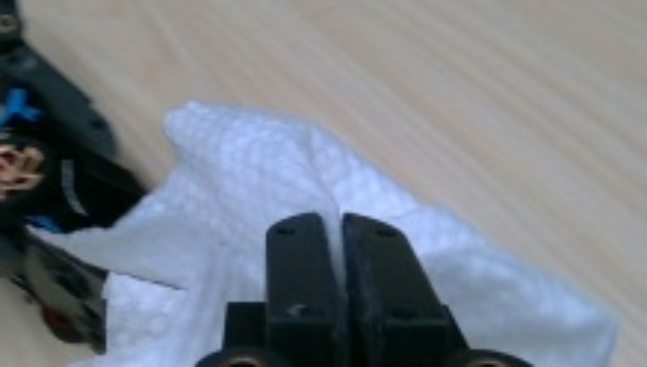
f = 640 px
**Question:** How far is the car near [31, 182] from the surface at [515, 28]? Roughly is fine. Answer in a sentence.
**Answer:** Taking depth into account, the car near [31, 182] and the surface at [515, 28] are 9in apart.

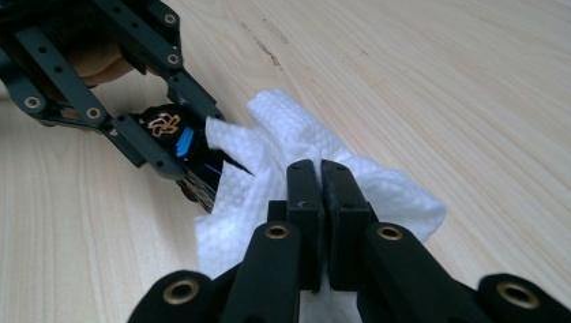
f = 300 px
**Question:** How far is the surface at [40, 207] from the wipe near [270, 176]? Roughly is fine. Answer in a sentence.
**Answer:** Taking depth into account, the surface at [40, 207] and the wipe near [270, 176] are 7in apart.

